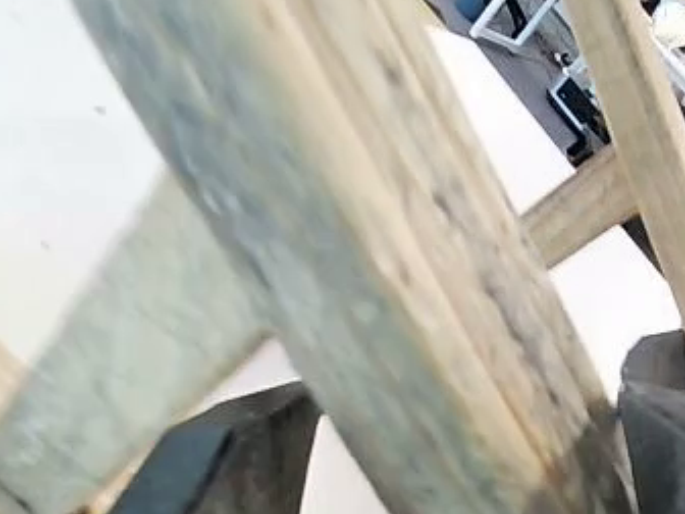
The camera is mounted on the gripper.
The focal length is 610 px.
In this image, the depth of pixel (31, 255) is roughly 0.228 metres.
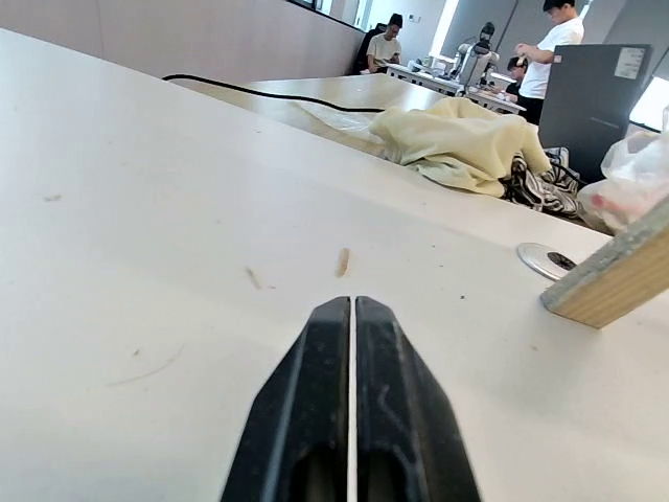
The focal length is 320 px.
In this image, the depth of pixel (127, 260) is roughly 0.152 metres.
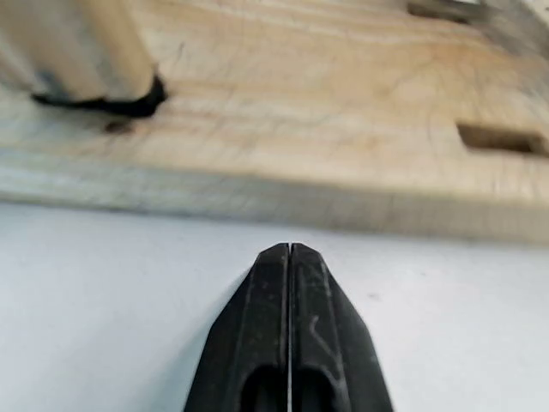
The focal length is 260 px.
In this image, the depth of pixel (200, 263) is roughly 0.094 metres.
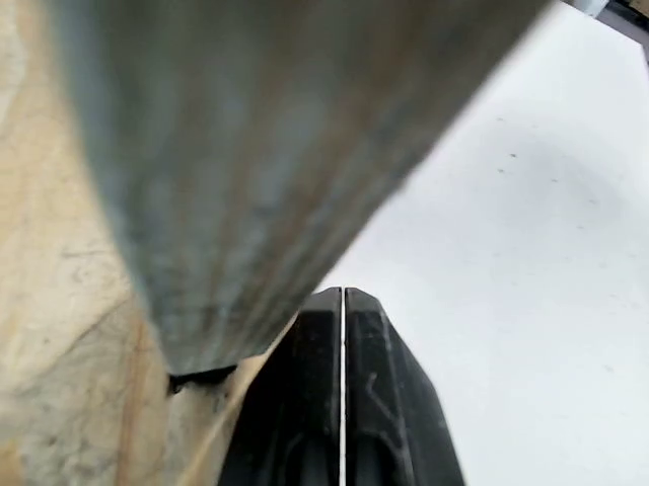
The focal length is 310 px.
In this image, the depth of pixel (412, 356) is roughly 0.069 metres.
